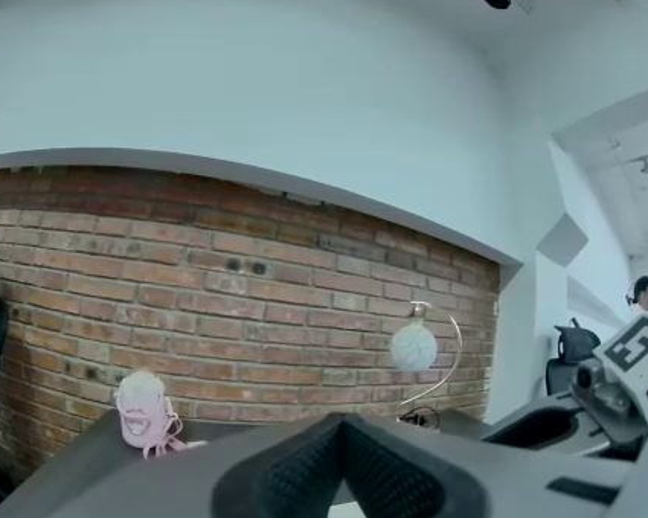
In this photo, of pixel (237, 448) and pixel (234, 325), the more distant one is pixel (234, 325).
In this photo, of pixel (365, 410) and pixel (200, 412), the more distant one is pixel (365, 410).
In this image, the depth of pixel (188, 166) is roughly 557 millimeters.
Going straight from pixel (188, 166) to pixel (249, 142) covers 170 millimeters.
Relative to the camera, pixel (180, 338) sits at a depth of 537 millimeters.
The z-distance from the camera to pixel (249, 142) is 557 millimeters.
